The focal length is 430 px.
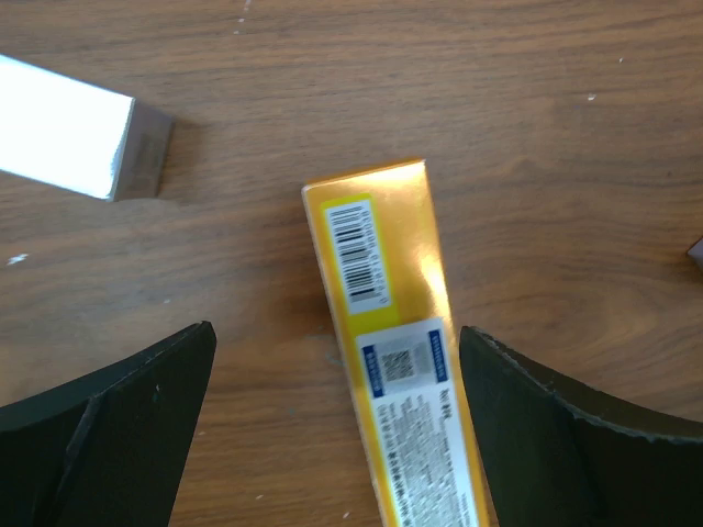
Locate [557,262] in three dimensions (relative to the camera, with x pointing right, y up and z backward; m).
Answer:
(0.101, 0.002, -0.217)

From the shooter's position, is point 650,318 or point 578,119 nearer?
point 578,119

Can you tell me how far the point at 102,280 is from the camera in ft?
0.65

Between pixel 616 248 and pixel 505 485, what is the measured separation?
6.44 inches

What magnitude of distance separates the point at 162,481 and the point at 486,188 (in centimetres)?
17.5

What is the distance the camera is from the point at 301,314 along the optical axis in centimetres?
21.0

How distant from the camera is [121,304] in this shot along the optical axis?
20.1 centimetres

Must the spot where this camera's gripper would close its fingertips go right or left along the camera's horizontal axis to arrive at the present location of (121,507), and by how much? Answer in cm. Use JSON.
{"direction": "left", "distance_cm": 4.3}

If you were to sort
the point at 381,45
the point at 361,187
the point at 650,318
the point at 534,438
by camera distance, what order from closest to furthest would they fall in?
the point at 534,438
the point at 361,187
the point at 381,45
the point at 650,318

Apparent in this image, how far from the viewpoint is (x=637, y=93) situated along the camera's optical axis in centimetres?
20.4

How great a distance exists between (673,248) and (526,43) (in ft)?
0.43

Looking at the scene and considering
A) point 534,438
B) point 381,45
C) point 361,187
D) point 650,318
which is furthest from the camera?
point 650,318

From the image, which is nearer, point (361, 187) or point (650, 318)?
point (361, 187)

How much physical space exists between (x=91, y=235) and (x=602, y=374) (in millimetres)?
269

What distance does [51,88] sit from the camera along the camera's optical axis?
0.462 feet

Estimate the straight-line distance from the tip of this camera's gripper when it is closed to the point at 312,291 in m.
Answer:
0.06

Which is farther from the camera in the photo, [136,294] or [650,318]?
[650,318]

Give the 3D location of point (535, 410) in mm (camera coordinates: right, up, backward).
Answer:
(36, -29, -86)

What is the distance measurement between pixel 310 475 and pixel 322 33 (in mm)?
219

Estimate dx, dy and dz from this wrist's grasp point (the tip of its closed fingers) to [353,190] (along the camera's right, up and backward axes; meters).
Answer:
(0.006, 0.053, -0.013)

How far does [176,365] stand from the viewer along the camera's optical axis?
0.12 metres

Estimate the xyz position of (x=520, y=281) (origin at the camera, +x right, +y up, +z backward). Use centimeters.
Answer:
(8.2, -0.7, -21.8)

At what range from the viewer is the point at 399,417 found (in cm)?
18.2

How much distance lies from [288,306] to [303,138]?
79 millimetres

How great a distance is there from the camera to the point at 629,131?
0.679 ft

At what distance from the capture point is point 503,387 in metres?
0.10

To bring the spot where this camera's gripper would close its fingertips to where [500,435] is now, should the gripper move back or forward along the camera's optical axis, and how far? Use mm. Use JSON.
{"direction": "back", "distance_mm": 42}
